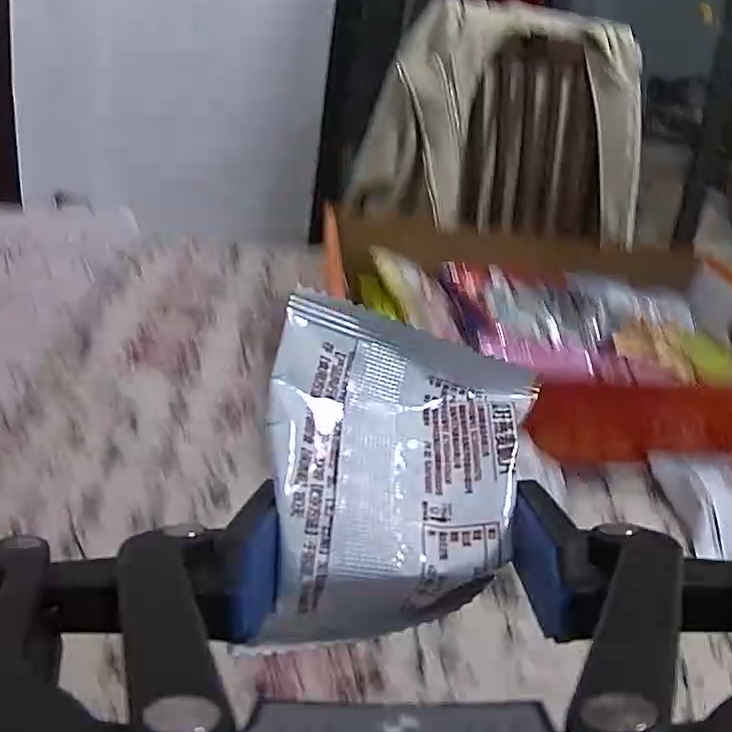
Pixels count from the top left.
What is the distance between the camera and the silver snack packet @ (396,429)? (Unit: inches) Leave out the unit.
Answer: 5.4
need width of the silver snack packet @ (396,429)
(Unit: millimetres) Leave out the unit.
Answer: 44
